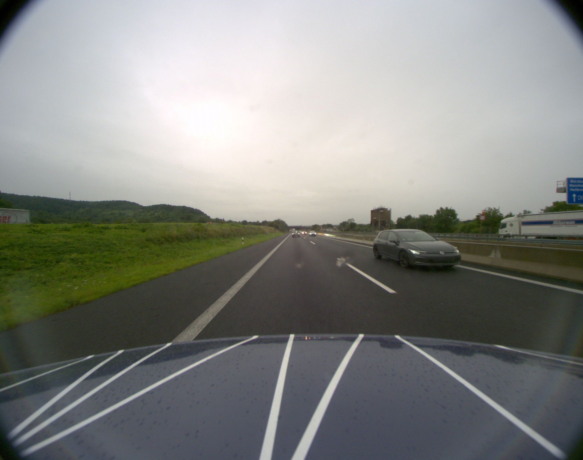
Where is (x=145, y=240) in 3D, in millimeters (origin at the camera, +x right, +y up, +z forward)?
(-10096, -592, 14089)

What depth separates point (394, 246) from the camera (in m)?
8.75

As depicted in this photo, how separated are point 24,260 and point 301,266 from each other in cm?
1043

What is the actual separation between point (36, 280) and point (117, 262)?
3275mm

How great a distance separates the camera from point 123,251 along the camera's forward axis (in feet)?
37.5

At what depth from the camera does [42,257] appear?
8.19 meters

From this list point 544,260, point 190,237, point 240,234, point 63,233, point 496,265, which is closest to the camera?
point 544,260

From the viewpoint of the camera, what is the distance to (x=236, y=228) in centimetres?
3898

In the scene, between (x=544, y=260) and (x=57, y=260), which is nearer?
(x=544, y=260)

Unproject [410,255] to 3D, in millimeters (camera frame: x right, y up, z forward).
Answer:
(4668, -940, 8118)

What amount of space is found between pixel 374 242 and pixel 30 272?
1396 centimetres

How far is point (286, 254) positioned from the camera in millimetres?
14207

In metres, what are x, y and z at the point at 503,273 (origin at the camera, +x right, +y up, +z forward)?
(7.12, -1.38, 6.90)

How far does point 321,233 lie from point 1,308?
176 ft

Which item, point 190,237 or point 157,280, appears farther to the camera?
point 190,237

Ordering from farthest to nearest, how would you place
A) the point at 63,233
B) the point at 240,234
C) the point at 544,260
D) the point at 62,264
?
the point at 240,234, the point at 63,233, the point at 62,264, the point at 544,260

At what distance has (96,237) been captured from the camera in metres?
12.6

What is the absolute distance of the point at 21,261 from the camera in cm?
747

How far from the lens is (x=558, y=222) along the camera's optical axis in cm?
2433

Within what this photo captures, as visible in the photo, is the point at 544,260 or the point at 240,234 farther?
the point at 240,234

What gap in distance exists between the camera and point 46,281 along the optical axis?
6.93 m

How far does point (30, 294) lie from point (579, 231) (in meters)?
42.7

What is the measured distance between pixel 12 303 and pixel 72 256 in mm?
4532
